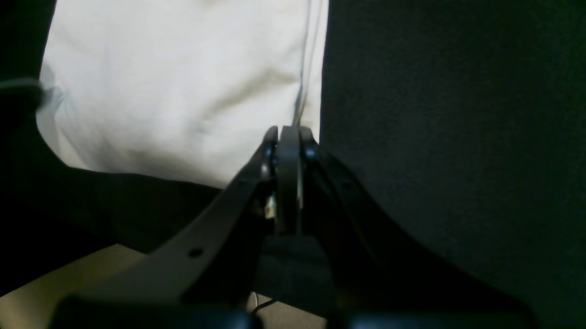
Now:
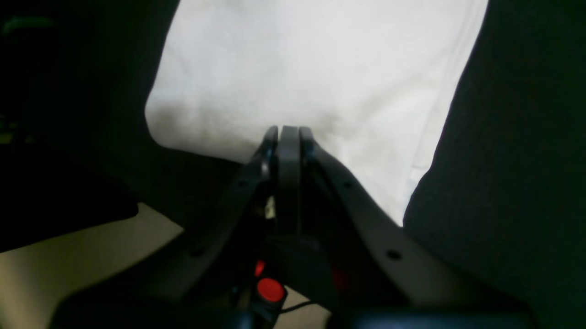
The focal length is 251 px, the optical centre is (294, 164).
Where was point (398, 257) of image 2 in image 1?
on the gripper
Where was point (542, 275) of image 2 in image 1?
[429, 237]
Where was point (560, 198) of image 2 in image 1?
[428, 168]
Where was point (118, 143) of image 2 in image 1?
[56, 184]
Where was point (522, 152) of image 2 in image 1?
[390, 134]
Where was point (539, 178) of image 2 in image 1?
[408, 154]
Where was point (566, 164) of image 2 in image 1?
[427, 138]
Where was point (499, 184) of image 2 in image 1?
[378, 165]
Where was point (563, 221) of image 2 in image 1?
[436, 188]
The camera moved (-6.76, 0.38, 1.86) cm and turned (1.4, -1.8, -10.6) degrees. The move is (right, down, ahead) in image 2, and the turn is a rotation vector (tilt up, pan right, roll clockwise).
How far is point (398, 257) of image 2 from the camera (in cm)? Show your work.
Match in image 1: it moves with the camera, so can't triangulate
Depth by eye: about 5.6 cm
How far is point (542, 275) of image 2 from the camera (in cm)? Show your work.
Match in image 1: (429, 237)
Lens distortion: small
Corrected for the turn = (429, 237) rotated by (-1.4, 1.8, 10.6) degrees = (424, 270)
Disparity in x = 424 - 542 = -118 px
Pixels from centre = 424 - 294 = 130 px
Depth = (focal length * move right - pixels from centre * move ahead) / disparity = (251 * (-6.76) - 130 * 1.86) / (-118) = (-1696.76 - 241.8) / (-118) = -1938.56 / (-118) = 16.4 cm
